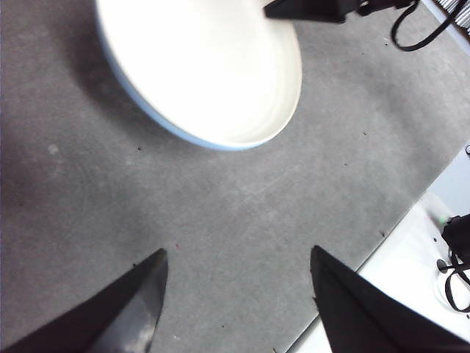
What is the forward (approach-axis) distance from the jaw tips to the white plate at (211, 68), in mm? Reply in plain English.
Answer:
Projected onto the approach axis, the distance from the fingertips to the white plate comes to 240 mm.
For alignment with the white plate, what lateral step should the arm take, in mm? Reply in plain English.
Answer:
The side-to-side move that centers the gripper on the white plate is 30 mm to the left.
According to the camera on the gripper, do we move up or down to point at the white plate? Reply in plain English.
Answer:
In the camera picture, the jaws need to travel toward the white plate by going up.
